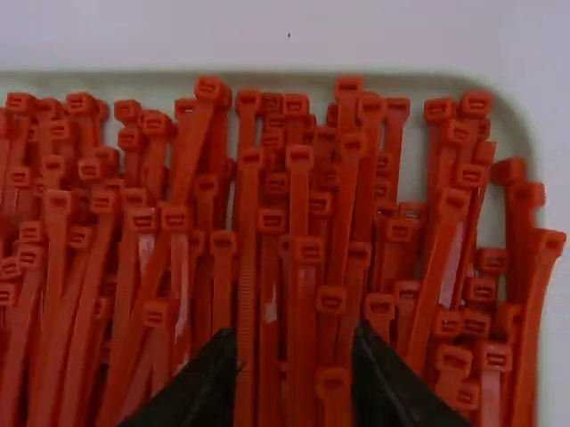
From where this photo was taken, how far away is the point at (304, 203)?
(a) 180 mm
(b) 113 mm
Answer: (b)
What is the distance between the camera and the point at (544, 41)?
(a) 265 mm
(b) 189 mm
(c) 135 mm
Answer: (c)
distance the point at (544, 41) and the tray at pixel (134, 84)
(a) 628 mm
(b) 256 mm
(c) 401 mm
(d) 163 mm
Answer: (d)
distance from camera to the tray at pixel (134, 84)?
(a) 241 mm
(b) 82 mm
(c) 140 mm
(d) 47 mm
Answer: (c)
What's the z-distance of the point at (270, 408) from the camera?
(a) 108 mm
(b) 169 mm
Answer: (a)
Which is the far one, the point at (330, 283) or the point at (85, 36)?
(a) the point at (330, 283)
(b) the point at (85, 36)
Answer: (b)
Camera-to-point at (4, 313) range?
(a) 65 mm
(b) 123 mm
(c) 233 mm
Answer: (b)
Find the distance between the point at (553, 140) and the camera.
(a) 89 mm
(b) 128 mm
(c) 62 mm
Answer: (b)
